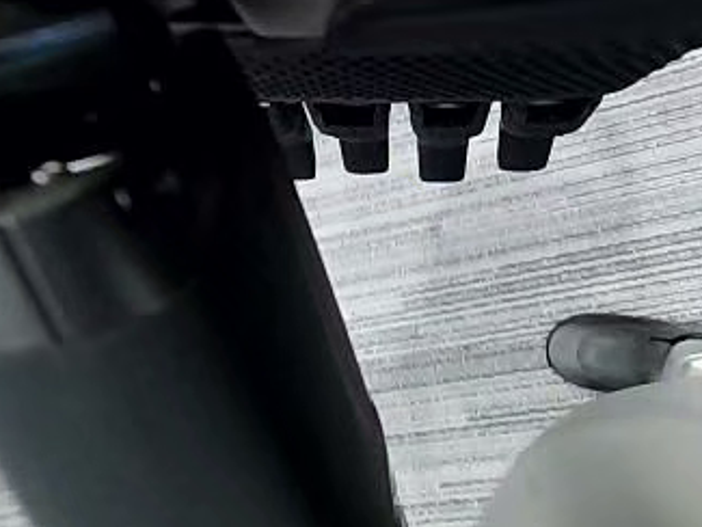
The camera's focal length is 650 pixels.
- How far does the spot at pixel (430,150) lie from the point of view of this shot, in cm?
= 13.9
- Estimate depth: the spot at pixel (370,251). Answer in cm.
= 67.8
- Is the spot at pixel (450,91) less than 20 cm away from where the picture was taken?
= yes
- Which object lies further away from the lens, the spot at pixel (284,50) or the spot at pixel (567,169)?
= spot at pixel (567,169)
- Of the two, the spot at pixel (623,72) and the spot at pixel (141,318), which one is farther back?
= spot at pixel (623,72)
